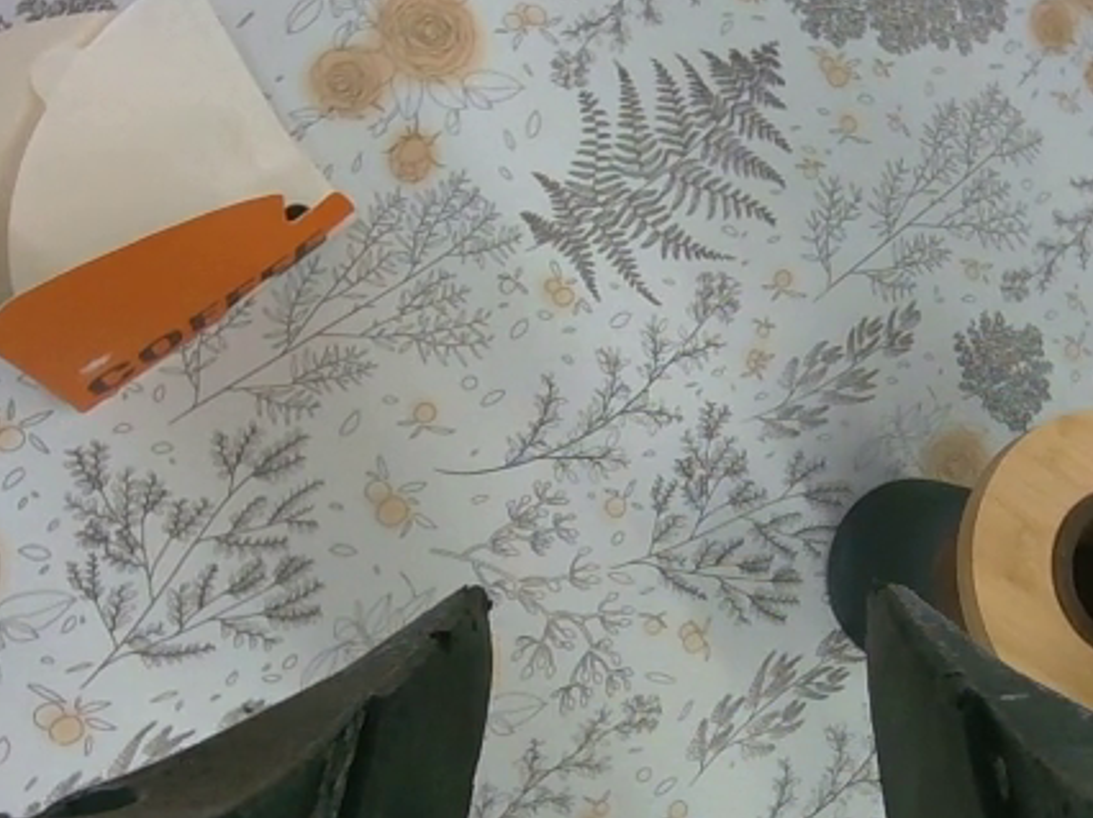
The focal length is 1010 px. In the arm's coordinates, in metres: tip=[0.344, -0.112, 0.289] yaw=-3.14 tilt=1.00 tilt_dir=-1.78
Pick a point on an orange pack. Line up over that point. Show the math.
Orange pack: at (88, 180)
Spot straight below the gripper: (468, 593)
Gap right in the image ≈ -0.130 m
Gap up in the image ≈ 0.131 m
Image right, in the arm's axes = (cos(yaw), sin(yaw)) = (cos(-3.14), sin(-3.14)) = (-1.000, -0.002)
Image up, in the arm's axes = (-sin(yaw), cos(yaw)) = (0.002, -1.000)
Move = gap right · image right + gap up · image up = -0.130 · (-1.000, -0.002) + 0.131 · (0.002, -1.000) = (0.130, -0.131) m
New position = tip + move = (0.344, -0.112) + (0.130, -0.131) = (0.474, -0.243) m
Length of the move = √(0.130² + (-0.131)²) = 0.185 m
Already lined up (within 0.02 m)? 0.185 ≥ 0.02, so no
